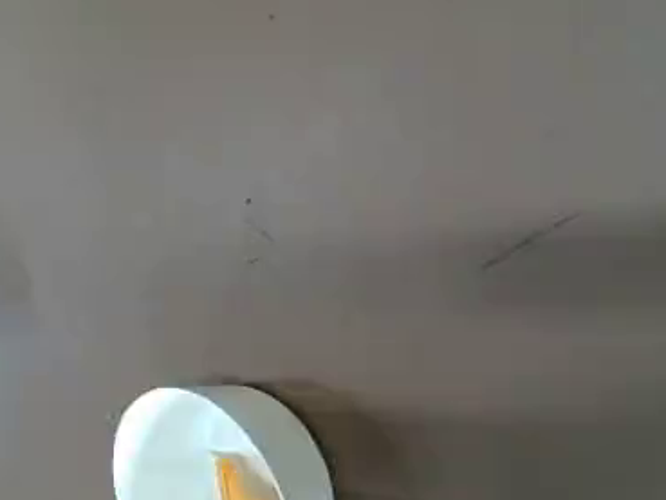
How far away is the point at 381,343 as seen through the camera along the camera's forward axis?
295mm

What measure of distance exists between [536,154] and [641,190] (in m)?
0.036

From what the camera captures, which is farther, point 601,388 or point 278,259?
point 278,259

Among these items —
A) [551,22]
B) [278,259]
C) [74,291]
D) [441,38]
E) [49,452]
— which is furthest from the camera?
[49,452]

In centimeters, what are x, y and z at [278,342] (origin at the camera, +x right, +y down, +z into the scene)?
(-2.6, 4.4, 32.8)

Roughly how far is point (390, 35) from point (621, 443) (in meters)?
0.170

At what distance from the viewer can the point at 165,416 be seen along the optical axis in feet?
1.073

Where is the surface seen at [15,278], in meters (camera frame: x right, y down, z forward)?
(-0.217, 0.020, 0.461)

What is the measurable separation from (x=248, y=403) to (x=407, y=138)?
13.3 cm

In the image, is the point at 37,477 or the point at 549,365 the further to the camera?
the point at 37,477

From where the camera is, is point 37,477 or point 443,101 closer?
point 443,101

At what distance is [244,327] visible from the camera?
1.117ft

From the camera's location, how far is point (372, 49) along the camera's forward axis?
0.280 m

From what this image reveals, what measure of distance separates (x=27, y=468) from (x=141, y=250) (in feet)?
0.739

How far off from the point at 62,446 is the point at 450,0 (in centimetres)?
37.1

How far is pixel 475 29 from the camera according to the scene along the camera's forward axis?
254 mm

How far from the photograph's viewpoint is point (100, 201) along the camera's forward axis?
1.294 ft

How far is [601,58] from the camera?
0.760ft

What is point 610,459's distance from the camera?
24.5 centimetres

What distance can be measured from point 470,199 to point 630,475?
0.364 feet

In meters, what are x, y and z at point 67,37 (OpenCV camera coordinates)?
(-0.151, -0.121, 0.392)

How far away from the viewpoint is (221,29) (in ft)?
1.063

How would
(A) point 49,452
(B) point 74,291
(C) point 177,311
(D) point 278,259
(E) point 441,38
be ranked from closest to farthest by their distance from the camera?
(E) point 441,38
(D) point 278,259
(C) point 177,311
(B) point 74,291
(A) point 49,452
